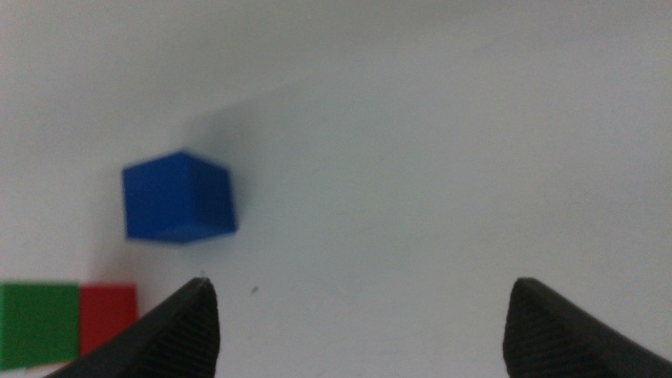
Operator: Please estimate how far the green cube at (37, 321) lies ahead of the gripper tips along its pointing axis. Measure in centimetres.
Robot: 11.7
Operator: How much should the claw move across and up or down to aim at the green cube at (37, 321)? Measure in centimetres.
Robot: left: 16.9 / down: 8.6
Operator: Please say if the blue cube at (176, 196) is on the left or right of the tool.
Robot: left
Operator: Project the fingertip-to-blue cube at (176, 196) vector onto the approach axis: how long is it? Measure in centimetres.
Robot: 17.5
